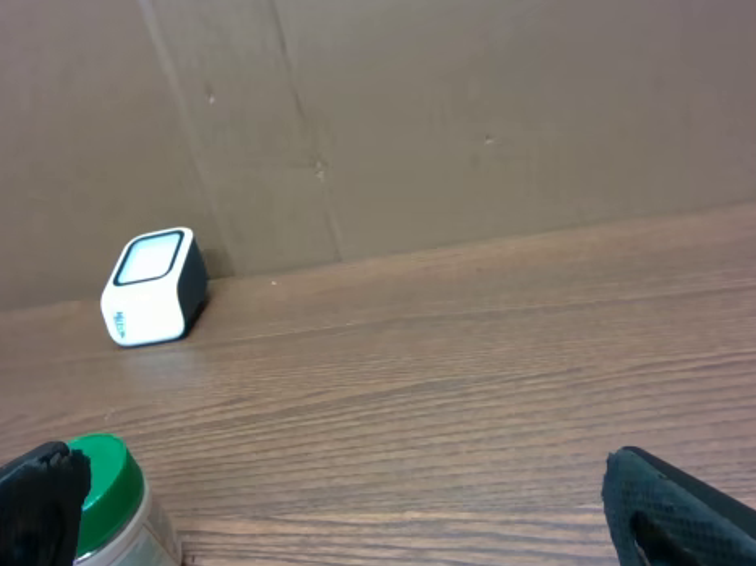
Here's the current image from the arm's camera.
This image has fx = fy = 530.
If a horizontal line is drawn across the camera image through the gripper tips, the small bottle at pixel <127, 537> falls below it.
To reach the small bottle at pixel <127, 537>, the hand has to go left.
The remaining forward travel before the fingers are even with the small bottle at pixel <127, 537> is 107 millimetres.
